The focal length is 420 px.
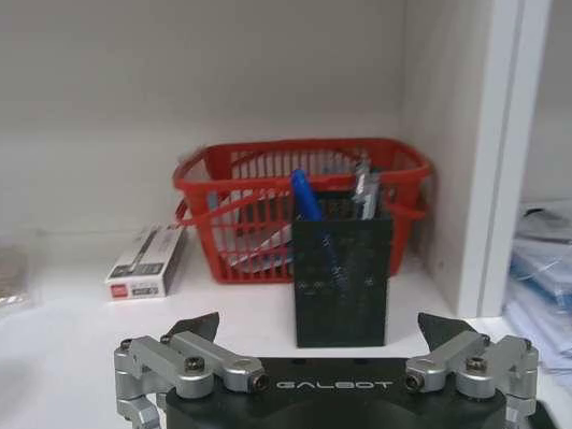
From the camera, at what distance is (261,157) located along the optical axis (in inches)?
21.42

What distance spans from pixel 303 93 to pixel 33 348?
390 mm

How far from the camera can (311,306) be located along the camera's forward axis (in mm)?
319

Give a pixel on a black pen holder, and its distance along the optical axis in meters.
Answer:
(340, 281), 0.310 meters

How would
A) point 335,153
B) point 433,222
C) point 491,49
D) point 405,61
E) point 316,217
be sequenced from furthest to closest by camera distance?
point 335,153 → point 405,61 → point 433,222 → point 316,217 → point 491,49

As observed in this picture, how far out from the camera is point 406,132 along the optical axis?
0.50 meters

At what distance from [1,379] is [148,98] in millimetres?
343

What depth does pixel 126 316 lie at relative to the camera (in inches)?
15.37

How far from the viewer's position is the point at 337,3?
0.49 metres

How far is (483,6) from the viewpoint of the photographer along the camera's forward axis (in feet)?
0.94

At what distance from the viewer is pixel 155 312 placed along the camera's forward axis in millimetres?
395

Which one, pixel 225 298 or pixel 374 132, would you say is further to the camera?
pixel 374 132

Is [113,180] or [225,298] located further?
[113,180]

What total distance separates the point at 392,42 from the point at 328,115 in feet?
0.37

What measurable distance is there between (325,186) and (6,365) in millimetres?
295

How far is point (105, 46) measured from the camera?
0.51m

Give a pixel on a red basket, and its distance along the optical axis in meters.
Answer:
(229, 183), 0.371 meters

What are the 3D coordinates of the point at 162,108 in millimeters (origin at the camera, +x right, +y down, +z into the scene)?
(-153, -132, 531)

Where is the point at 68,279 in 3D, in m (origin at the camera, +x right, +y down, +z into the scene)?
(-0.240, 0.071, 0.467)
